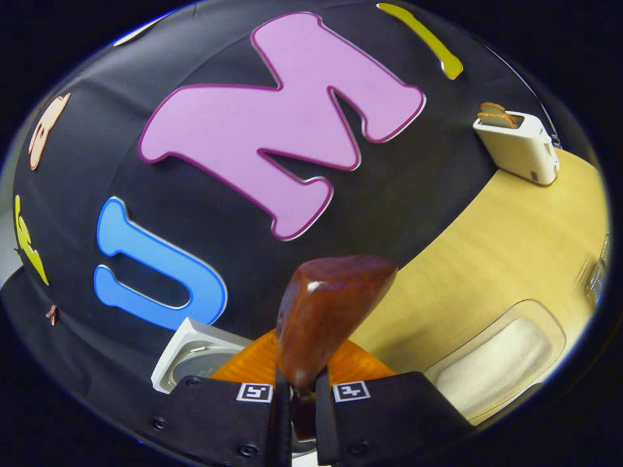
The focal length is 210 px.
Input: Find the depth of the spot at pixel (377, 187). Reply in plain English.
Output: It's 0.324 m away.
Input: Give an estimate of the distance between the spot at pixel (349, 376) and the spot at pixel (382, 233). Reply in plain English.
Output: They're about 0.341 m apart.
Input: depth check: the spot at pixel (349, 376) beyond the spot at pixel (343, 178)? Reply YES or NO.
Output: NO
Input: how far between the spot at pixel (140, 252) and the spot at pixel (343, 178)
Reply in plain English.
Output: About 0.352 m apart.
Input: Please tell me whether the spot at pixel (140, 252) or the spot at pixel (382, 233) is farther from the camera. Reply in plain English.
Output: The spot at pixel (382, 233) is further away.
Input: How far into the scene is the spot at pixel (123, 254), counting from the camera? Reply in plain English.
Output: The depth is 0.251 m.
Input: What is the distance between the camera and the spot at pixel (325, 250)? Reply in plain English.
Output: The spot at pixel (325, 250) sits about 0.364 m away.
